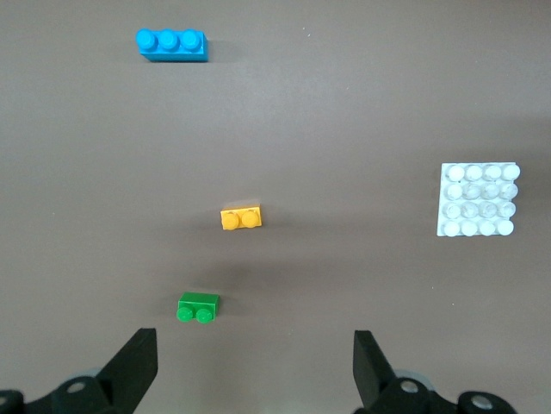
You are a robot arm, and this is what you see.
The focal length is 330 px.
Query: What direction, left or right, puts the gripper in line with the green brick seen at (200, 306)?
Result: left
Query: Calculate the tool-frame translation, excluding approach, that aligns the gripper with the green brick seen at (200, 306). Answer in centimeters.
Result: left: 12.1 cm, down: 13.3 cm
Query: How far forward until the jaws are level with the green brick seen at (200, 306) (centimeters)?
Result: about 38.5 cm
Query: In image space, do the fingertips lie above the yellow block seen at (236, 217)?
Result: no
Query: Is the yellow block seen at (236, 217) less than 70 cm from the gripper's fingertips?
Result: yes
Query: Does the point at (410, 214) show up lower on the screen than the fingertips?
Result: no
